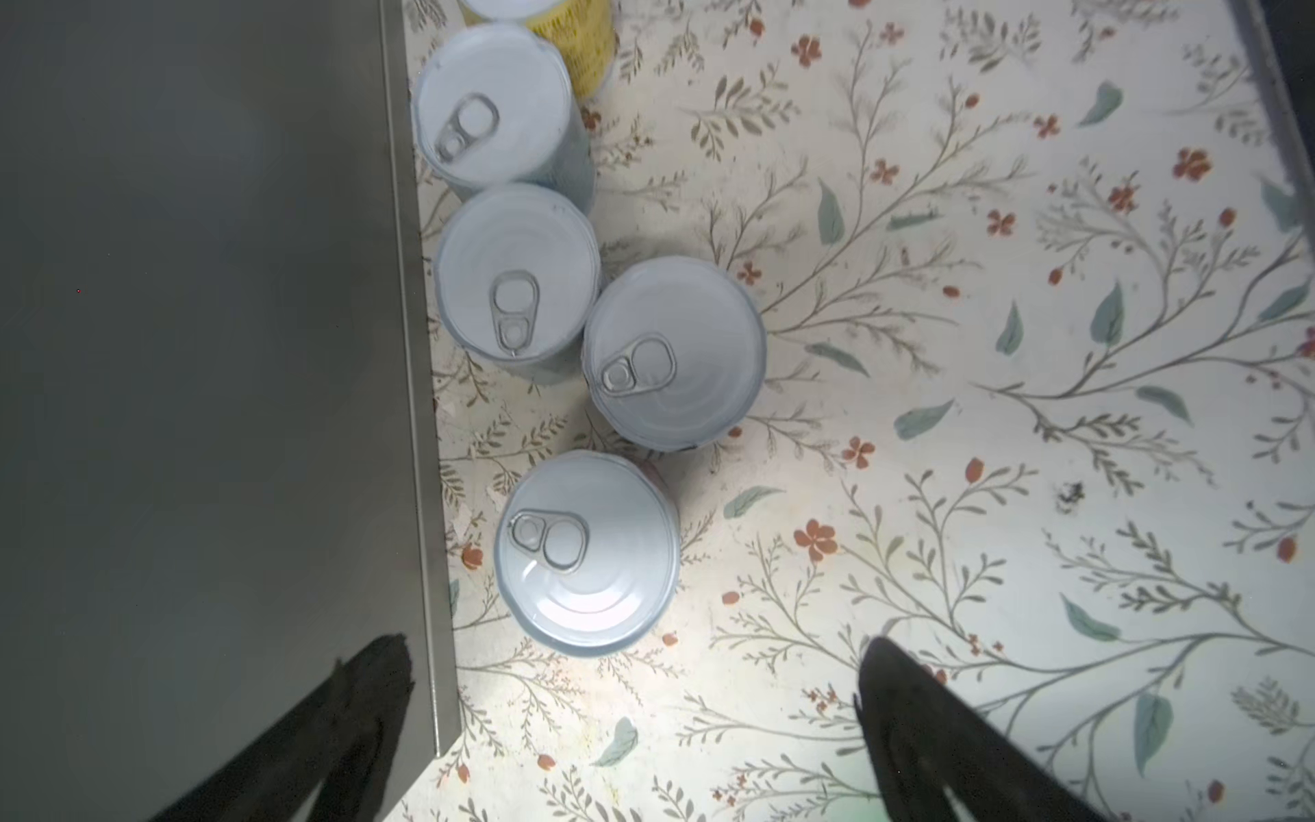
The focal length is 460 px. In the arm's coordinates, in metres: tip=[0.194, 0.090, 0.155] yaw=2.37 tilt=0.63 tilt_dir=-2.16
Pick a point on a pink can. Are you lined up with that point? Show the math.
Pink can: pixel (587, 549)
Spot straight below the gripper: (657, 575)
Offset right in the image ≈ -0.027 m
Offset up in the image ≈ 0.008 m
Image right, in the arm's axes = (cos(yaw), sin(yaw)) = (cos(2.37), sin(2.37)) = (-0.717, 0.697)
Image up, in the arm's axes = (-sin(yaw), cos(yaw)) = (-0.697, -0.717)
Move = offset right * image right + offset up * image up = -0.027 * (-0.717, 0.697) + 0.008 * (-0.697, -0.717) = (0.014, -0.025) m
Target = tip + move = (0.194, 0.090) + (0.014, -0.025) = (0.208, 0.065) m
Distance to move = sqrt(0.014^2 + (-0.025)^2) = 0.029 m
Lined up (within 0.02 m)? 0.029 >= 0.02, so no
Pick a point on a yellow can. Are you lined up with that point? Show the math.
Yellow can: pixel (562, 35)
Spot straight below the gripper: (657, 575)
Offset right in the image ≈ -0.044 m
Offset up in the image ≈ 0.235 m
Image right, in the arm's axes = (cos(yaw), sin(yaw)) = (cos(2.37), sin(2.37)) = (-0.717, 0.697)
Image up, in the arm's axes = (-sin(yaw), cos(yaw)) = (-0.697, -0.717)
Move = offset right * image right + offset up * image up = -0.044 * (-0.717, 0.697) + 0.235 * (-0.697, -0.717) = (-0.132, -0.199) m
Target = tip + move = (0.194, 0.090) + (-0.132, -0.199) = (0.062, -0.109) m
Distance to move = sqrt((-0.132)^2 + (-0.199)^2) = 0.239 m
Lined up (within 0.02 m)? 0.239 >= 0.02, so no
